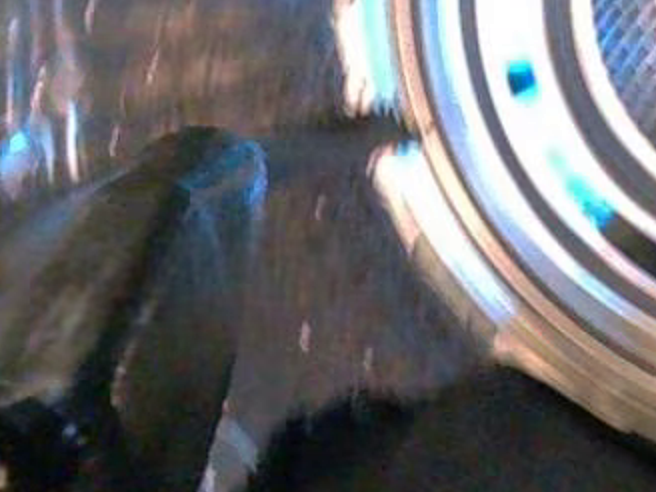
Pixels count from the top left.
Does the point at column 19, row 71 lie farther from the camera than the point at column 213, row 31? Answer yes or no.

no

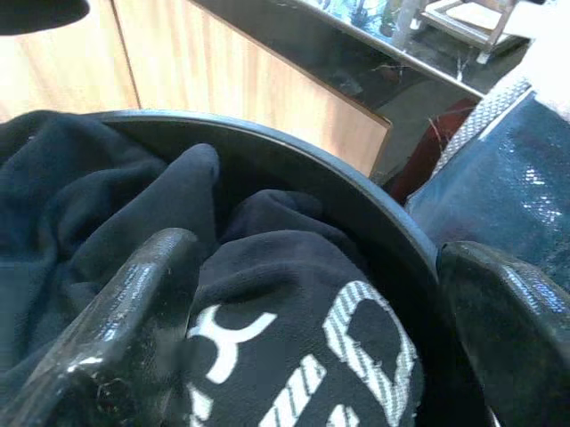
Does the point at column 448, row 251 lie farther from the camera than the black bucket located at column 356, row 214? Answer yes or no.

no

